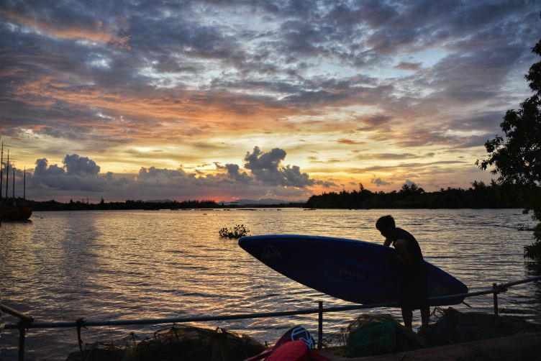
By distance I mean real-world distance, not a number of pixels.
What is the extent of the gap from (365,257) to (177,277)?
51.5 feet

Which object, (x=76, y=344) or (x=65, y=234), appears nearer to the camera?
(x=76, y=344)

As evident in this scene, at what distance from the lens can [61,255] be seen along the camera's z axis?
1348 inches

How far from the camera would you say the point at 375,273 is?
9180mm

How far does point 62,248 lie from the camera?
40.7 meters

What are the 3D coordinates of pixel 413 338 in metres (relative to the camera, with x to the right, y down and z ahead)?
(2.29, 2.54, 6.41)

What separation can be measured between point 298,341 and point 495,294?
4.26 m

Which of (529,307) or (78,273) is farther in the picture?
(78,273)

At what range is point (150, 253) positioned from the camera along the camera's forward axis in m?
34.9

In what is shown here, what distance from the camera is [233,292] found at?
59.3ft

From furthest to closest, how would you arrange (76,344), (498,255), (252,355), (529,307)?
(498,255)
(529,307)
(76,344)
(252,355)

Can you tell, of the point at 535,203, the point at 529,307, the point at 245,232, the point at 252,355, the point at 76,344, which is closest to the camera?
the point at 252,355

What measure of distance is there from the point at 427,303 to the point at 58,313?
1348 cm

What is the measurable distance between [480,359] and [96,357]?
5522mm

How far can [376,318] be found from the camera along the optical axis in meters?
6.54

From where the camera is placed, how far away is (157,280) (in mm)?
21422

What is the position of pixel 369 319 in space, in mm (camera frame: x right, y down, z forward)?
(1629, 2293, 6570)

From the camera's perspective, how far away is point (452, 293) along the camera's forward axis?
9.36m

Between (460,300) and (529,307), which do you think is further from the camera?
(529,307)

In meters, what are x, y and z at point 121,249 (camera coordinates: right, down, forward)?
(-14.61, 6.72, 39.03)

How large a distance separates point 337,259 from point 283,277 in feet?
42.7

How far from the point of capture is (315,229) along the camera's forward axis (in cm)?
6638

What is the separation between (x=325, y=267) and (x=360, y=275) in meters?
0.84
